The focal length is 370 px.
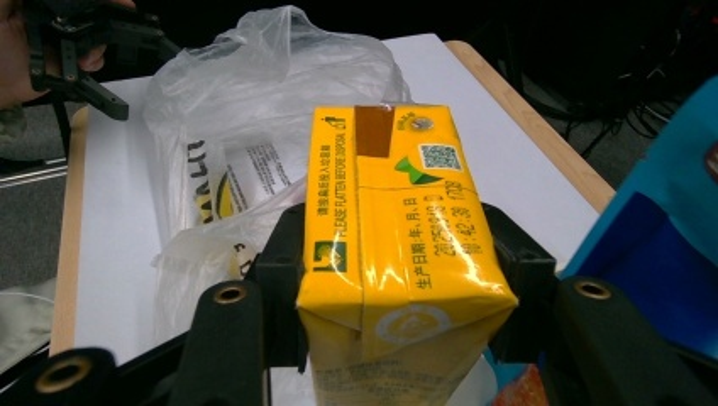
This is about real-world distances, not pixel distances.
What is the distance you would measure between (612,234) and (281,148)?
0.336m

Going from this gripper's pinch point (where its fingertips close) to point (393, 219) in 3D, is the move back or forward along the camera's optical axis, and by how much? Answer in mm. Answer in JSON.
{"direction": "back", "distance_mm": 33}

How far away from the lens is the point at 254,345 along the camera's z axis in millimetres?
55

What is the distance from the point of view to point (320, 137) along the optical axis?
0.316ft

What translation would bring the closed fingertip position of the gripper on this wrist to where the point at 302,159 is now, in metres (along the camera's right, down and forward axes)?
(-0.072, -0.055, 0.303)

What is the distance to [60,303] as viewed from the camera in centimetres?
31.2

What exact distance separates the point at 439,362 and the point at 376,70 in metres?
0.291

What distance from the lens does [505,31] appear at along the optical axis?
4.549 ft

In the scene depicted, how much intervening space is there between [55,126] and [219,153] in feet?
4.595

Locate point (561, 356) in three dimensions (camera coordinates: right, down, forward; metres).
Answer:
(0.038, 0.029, 0.068)

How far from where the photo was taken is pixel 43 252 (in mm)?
1043

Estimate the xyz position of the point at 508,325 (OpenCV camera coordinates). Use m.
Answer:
(0.031, 0.026, 0.077)

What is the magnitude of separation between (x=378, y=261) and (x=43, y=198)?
57.94 inches

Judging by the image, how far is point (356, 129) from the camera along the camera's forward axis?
0.097m

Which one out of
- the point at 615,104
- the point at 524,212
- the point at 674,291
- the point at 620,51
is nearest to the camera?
the point at 674,291

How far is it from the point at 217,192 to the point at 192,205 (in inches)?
1.70

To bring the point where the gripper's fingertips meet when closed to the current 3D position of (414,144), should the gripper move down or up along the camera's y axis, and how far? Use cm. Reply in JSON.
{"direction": "up", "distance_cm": 2.1}

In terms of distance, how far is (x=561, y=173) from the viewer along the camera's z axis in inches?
17.84

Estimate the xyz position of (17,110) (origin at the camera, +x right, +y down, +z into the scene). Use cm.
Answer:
(-37.1, -10.0, 39.8)

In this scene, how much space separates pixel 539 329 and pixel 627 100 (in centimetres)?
180.7

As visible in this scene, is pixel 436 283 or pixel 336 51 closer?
pixel 436 283

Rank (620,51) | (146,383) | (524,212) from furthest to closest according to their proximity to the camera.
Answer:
(620,51), (524,212), (146,383)

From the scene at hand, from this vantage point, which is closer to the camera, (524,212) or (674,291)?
(674,291)

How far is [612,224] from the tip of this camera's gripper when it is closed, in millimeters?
108

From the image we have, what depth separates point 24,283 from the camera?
39.03 inches

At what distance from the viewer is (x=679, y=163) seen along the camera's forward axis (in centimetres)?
14.0

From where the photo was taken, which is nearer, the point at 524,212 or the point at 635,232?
the point at 635,232
